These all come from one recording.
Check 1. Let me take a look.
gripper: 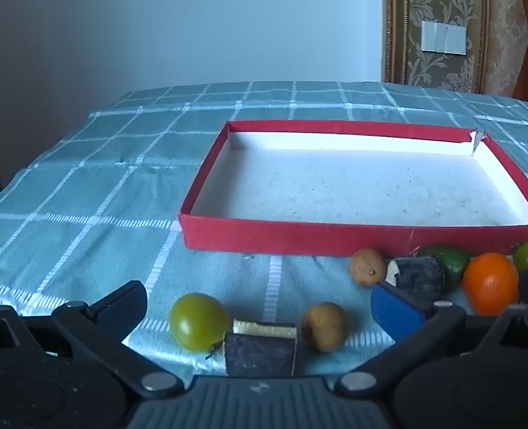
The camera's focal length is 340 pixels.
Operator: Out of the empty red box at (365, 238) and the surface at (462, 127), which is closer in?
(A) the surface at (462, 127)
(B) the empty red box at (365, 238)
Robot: (B) the empty red box at (365, 238)
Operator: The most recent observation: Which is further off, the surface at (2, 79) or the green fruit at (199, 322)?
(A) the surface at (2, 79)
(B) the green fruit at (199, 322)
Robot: (A) the surface at (2, 79)
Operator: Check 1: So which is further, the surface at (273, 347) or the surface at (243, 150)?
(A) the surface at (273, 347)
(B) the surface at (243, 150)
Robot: (B) the surface at (243, 150)
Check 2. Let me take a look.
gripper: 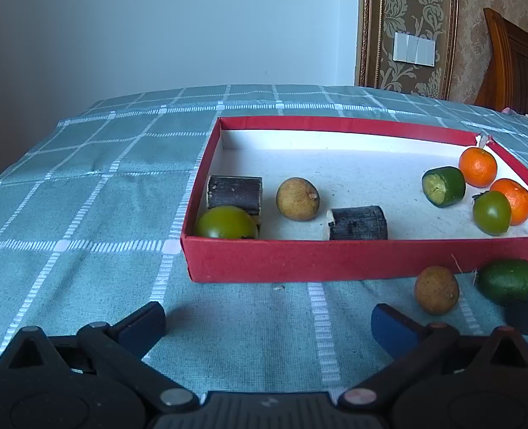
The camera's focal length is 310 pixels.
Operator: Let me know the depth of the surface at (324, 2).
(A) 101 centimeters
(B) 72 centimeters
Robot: (B) 72 centimeters
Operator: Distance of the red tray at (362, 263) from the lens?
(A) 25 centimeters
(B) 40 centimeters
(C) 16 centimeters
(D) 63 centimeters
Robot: (C) 16 centimeters
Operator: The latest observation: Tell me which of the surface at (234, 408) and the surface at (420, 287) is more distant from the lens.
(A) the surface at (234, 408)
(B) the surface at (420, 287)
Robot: (B) the surface at (420, 287)
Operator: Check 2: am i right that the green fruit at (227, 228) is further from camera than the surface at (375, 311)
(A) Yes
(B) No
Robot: (A) Yes
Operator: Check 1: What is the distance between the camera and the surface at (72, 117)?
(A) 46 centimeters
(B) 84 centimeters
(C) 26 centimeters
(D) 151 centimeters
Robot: (B) 84 centimeters
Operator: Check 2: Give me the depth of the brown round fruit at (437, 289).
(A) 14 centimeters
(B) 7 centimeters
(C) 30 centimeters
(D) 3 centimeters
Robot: (A) 14 centimeters
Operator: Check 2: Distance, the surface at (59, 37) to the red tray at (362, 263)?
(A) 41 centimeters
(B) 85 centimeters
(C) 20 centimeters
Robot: (B) 85 centimeters
